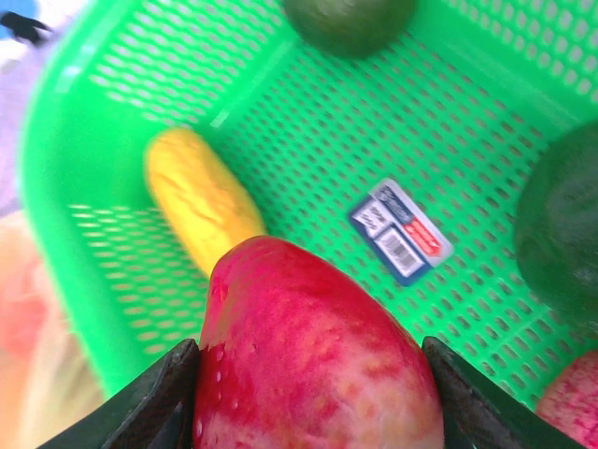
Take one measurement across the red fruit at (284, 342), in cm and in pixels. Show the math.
Physical size ~ 5.0 cm
Edges: (201, 342), (414, 342)
Size in pixels = 414 - 201 = 213 px
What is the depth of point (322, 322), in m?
0.08
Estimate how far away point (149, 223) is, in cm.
22.7
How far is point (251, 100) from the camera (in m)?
0.26
